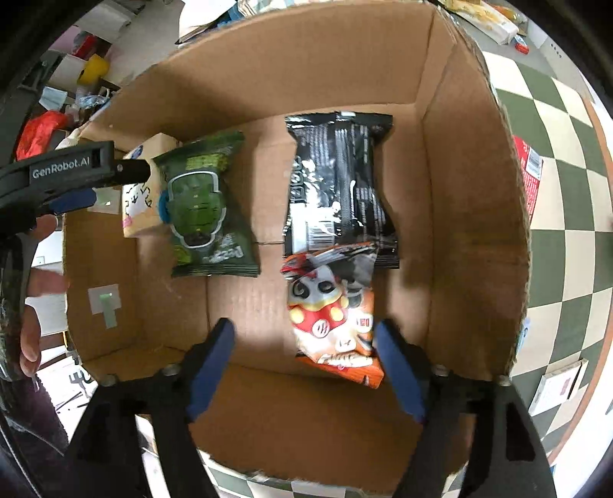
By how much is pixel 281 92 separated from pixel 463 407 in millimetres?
221

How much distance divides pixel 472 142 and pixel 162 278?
297 millimetres

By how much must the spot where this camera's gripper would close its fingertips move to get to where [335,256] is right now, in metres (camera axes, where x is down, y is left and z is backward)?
(-0.039, -0.017, -0.002)

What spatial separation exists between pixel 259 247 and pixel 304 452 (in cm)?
16.1

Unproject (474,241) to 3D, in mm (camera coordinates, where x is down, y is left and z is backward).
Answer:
(-9, -87, -98)

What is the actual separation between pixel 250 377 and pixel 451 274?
18.6 cm

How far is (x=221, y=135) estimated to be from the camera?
17.0cm

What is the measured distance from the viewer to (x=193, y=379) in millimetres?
70

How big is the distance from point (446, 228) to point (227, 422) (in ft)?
0.652

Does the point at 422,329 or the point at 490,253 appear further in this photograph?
the point at 422,329

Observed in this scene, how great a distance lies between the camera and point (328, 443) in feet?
0.366

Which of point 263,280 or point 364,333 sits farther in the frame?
point 263,280

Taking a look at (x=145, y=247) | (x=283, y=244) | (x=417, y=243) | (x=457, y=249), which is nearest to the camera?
(x=457, y=249)

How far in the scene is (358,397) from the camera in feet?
0.525

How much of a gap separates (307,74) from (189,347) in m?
0.283

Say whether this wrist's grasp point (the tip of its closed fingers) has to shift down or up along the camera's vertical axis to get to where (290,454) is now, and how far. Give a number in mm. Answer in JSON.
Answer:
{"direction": "down", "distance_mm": 77}

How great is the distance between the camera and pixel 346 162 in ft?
0.493

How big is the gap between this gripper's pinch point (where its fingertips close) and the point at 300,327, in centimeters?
1.8

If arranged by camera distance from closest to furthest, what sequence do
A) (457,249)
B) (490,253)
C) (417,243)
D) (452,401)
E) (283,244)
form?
(452,401) < (490,253) < (457,249) < (417,243) < (283,244)

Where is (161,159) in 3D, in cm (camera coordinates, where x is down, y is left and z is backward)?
(-8.6, 12.1, -16.2)

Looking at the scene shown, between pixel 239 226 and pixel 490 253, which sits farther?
pixel 239 226

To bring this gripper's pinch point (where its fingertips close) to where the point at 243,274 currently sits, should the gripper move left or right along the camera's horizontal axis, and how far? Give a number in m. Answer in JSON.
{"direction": "left", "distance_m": 0.053}

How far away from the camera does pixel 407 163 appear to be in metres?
0.162

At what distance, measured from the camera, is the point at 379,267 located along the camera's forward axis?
0.522 feet

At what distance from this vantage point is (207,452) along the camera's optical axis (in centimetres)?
9.7

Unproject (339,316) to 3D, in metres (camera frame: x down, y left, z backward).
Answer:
(0.034, -0.021, -0.137)

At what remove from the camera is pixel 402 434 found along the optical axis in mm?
109
